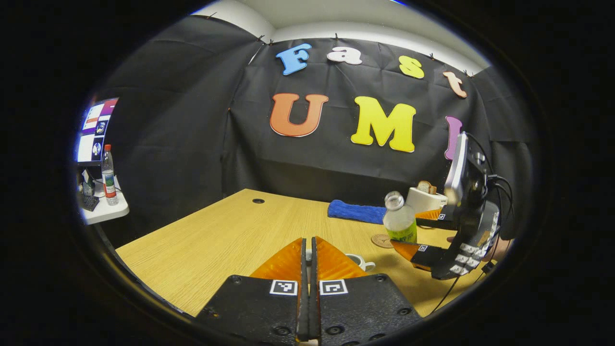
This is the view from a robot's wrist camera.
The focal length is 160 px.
What's the distance from my viewpoint to the spot at pixel <220, 88>, in cm? Round it.
64
Which is the closer of the two, the spot at pixel <293, 196> or the spot at pixel <337, 206>?
spot at pixel <337, 206>
the depth at the spot at pixel <230, 227>, in cm? Round it.
37
